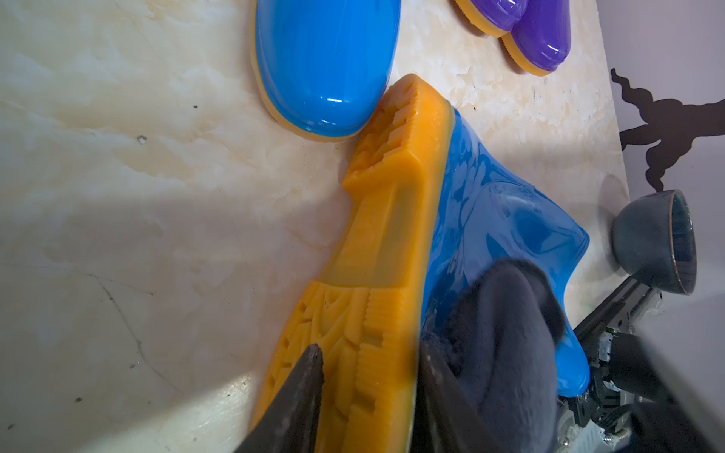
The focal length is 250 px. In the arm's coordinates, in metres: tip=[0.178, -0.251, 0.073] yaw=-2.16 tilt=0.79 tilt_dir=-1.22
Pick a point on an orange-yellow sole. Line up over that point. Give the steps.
Orange-yellow sole: at (356, 313)
Going straight down, the gripper lands at: (365, 361)
Gap right in the picture ≈ -0.004 m
Gap up in the picture ≈ 0.017 m
Picture right, in the arm's axes = (cos(yaw), sin(yaw)) = (cos(-2.16), sin(-2.16)) = (-0.556, -0.831)
Picture up, in the arm's axes = (-sin(yaw), cos(yaw)) = (0.831, -0.556)
Move = gap right × picture right + gap up × picture up = -0.004 × (-0.556, -0.831) + 0.017 × (0.831, -0.556) = (0.016, -0.006) m
Target = tip + move = (0.178, -0.251) + (0.016, -0.006) = (0.194, -0.257) m
Distance to move = √(0.016² + (-0.006)²) = 0.017 m
Lined up to begin with (within 0.02 m)? 0.017 < 0.02, so yes
